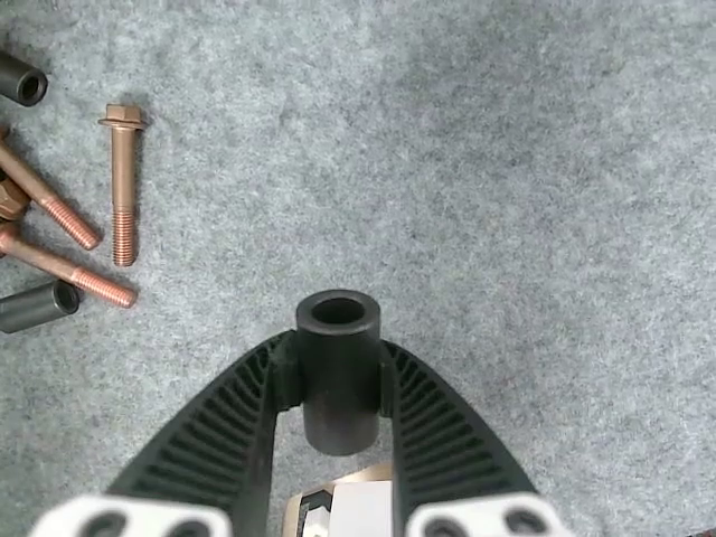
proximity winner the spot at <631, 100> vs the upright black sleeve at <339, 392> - The upright black sleeve at <339, 392>.
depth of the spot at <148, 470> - 8.3cm.
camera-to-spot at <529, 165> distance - 23.7cm.
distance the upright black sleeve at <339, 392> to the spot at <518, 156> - 16.3cm.
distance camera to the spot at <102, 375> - 26.1cm.
